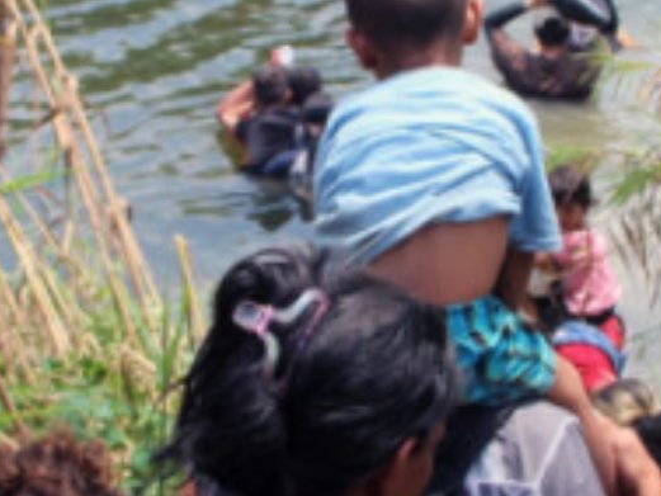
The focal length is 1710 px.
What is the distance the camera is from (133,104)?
10174 mm

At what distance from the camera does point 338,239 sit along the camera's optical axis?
2.68 metres

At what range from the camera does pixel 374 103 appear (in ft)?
8.92

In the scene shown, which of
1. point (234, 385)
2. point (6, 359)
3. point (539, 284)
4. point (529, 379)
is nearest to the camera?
point (234, 385)

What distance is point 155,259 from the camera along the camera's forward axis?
8.09m

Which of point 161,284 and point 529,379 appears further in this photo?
point 161,284

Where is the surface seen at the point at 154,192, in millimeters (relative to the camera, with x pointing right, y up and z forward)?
(-920, 292, 8945)

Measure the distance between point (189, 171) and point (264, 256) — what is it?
7061mm

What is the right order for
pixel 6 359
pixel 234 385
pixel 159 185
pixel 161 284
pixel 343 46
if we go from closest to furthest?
pixel 234 385 < pixel 6 359 < pixel 161 284 < pixel 159 185 < pixel 343 46

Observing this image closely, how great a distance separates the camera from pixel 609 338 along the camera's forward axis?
548 cm

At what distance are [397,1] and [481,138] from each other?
30cm

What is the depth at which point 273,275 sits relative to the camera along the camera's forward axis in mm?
2157

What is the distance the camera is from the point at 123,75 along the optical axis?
10.7m

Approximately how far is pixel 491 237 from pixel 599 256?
8.65 ft

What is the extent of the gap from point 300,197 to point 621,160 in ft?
13.9

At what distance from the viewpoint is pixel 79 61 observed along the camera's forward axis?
1080cm

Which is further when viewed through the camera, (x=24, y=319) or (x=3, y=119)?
(x=24, y=319)

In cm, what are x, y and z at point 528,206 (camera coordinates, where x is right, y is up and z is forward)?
(32, 7, 275)

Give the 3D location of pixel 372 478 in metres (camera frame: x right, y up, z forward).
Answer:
(0.05, -0.28, 2.07)

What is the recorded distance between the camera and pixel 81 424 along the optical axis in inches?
170

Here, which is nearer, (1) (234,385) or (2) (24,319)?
(1) (234,385)

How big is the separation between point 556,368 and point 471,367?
18 cm

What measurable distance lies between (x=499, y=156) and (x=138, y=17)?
9.39 meters
